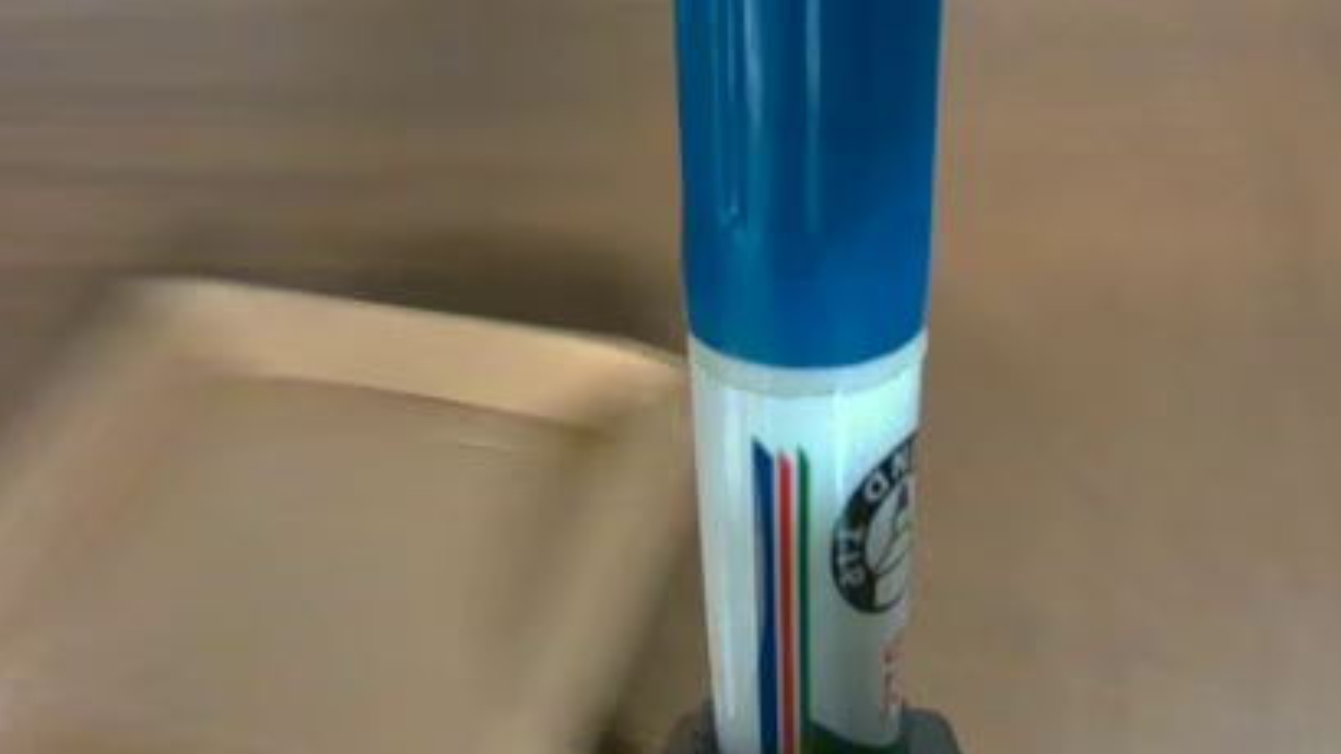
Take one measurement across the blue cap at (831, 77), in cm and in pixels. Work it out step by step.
Actual size ~ 1.5 cm
Edges: (680, 77), (936, 77)
Size in the image = 936 - 680 = 256 px
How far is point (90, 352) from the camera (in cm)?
46.3
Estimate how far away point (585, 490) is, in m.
0.36
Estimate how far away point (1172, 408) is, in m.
0.36
